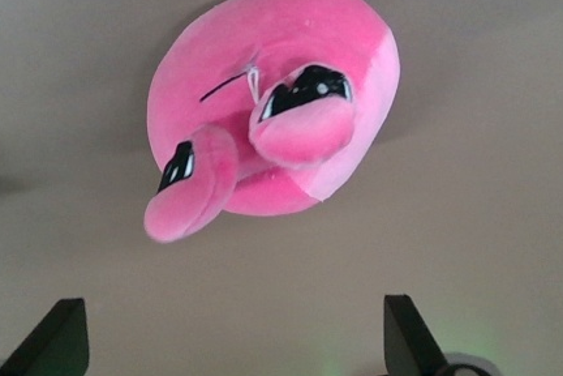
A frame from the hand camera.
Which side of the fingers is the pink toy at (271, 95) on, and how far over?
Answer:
right 1.3 centimeters
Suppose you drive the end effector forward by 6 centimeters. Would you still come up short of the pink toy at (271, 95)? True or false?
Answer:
true
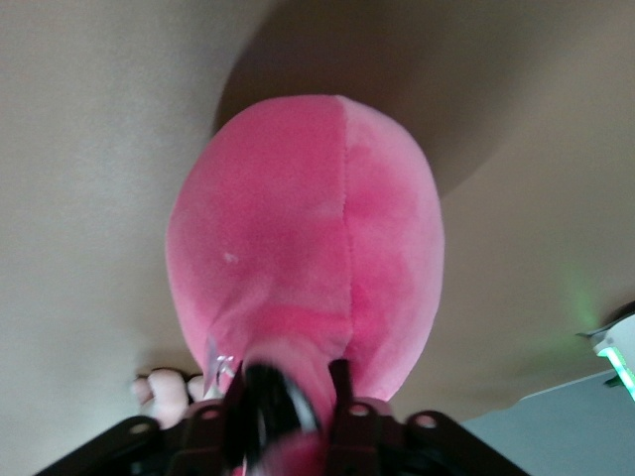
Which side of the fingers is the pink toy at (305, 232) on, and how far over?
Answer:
right 0.5 centimeters
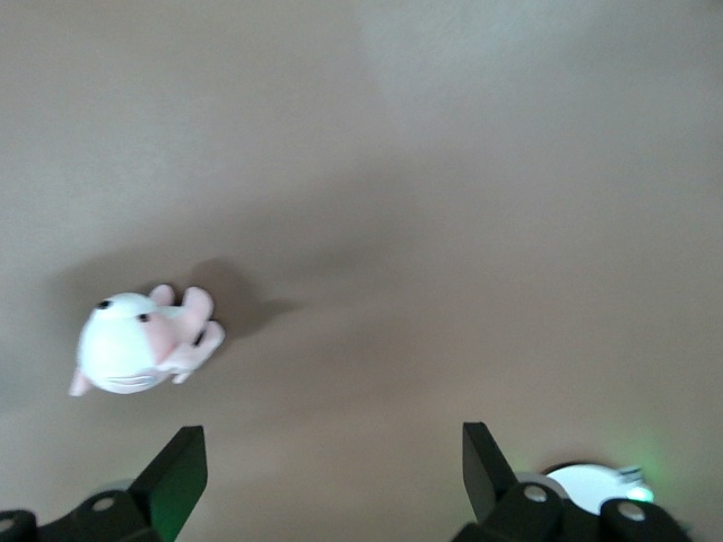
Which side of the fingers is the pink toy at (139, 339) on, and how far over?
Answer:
left 23.4 centimeters
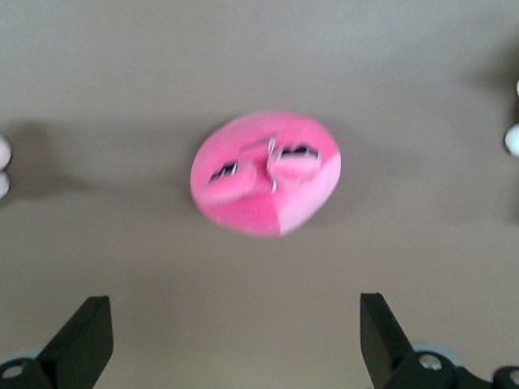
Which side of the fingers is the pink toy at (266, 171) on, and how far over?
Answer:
right 1.5 centimeters
